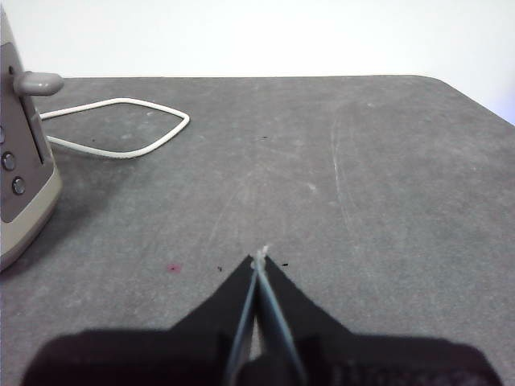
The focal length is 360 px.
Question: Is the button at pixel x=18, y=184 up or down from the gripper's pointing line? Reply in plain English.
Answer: In gripper coordinates, the vertical direction toward the button at pixel x=18, y=184 is down.

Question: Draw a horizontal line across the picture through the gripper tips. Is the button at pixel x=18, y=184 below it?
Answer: No.

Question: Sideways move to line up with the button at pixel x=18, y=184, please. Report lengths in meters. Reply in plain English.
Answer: Centering the tool tip on the button at pixel x=18, y=184 calls for a sideways translation of 0.18 m left.

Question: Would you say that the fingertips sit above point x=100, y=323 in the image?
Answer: Yes.

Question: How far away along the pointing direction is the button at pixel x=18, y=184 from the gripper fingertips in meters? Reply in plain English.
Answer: To be level with the button at pixel x=18, y=184, the gripper must still advance 0.14 m.

